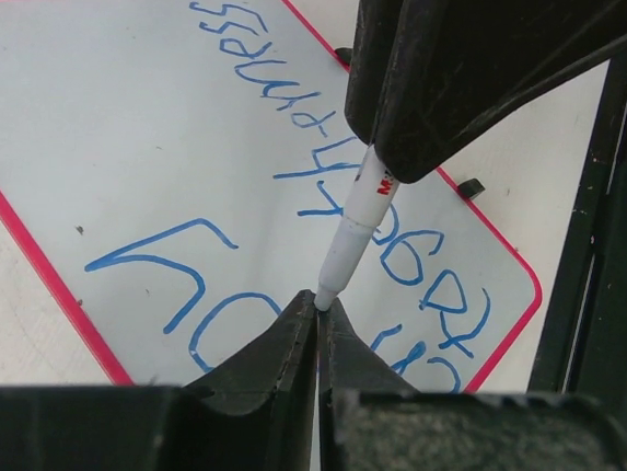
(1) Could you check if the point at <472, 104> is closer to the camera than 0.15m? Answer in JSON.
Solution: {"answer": true}
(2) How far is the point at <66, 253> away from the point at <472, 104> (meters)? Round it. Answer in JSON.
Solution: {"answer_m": 0.19}
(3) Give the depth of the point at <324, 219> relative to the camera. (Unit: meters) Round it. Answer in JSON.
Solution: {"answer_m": 0.29}
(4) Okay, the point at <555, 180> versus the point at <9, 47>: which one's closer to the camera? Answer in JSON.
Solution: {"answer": "point at <9, 47>"}
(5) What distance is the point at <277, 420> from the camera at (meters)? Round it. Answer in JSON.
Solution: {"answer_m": 0.07}
